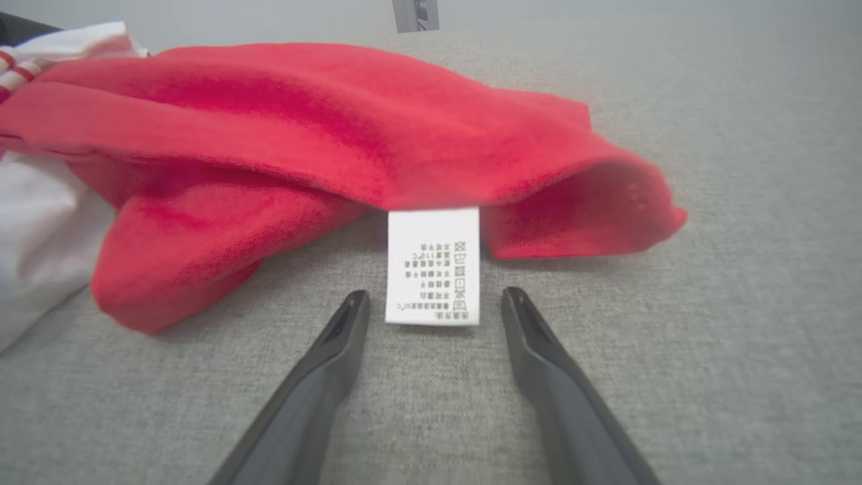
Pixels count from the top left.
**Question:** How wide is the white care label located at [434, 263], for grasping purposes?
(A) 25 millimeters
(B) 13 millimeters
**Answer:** (A)

